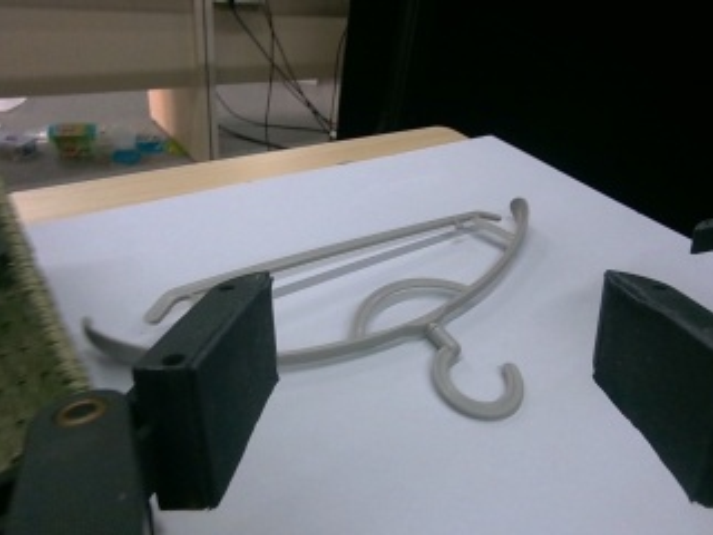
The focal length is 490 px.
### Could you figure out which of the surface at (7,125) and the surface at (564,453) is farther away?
The surface at (7,125).

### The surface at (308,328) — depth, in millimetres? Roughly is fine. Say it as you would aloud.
Three hundred fifty-three millimetres.

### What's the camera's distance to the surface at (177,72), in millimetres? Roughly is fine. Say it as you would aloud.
One thousand five hundred sixty-four millimetres.

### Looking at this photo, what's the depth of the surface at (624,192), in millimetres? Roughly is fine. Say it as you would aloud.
One thousand twenty-nine millimetres.

